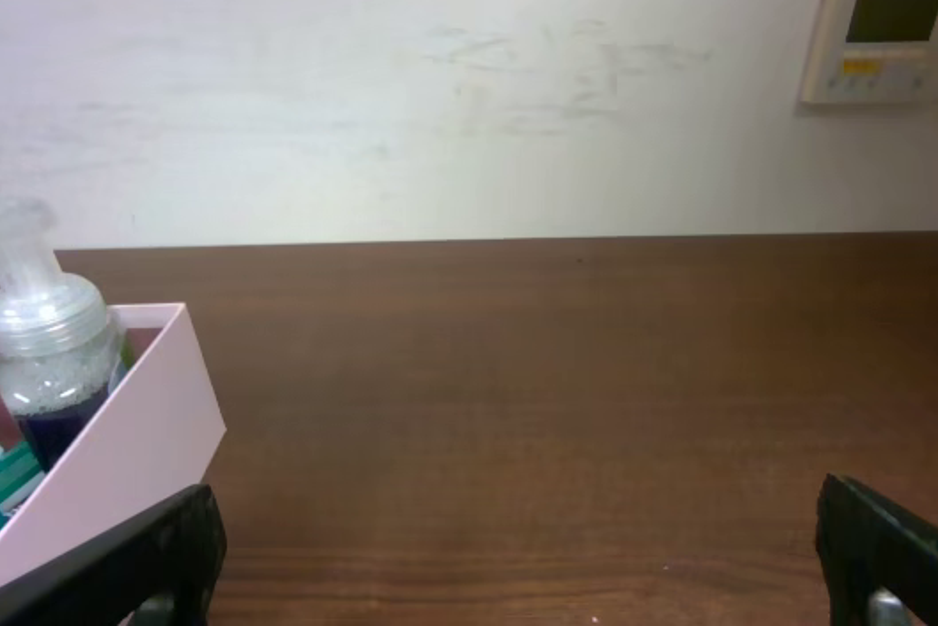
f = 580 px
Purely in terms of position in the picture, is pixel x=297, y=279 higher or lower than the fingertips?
Pixel x=297, y=279 is higher in the picture.
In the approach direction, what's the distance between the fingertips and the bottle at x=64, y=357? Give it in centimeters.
Something like 14.9 centimeters.
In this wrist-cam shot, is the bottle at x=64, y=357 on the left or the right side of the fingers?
From what I can see, left.
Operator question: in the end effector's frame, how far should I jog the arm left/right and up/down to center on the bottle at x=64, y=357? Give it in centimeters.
It's 19.5 centimeters left and 5.6 centimeters down in the gripper's frame.
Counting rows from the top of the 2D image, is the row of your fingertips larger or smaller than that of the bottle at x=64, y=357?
The row number is larger for the fingertips.
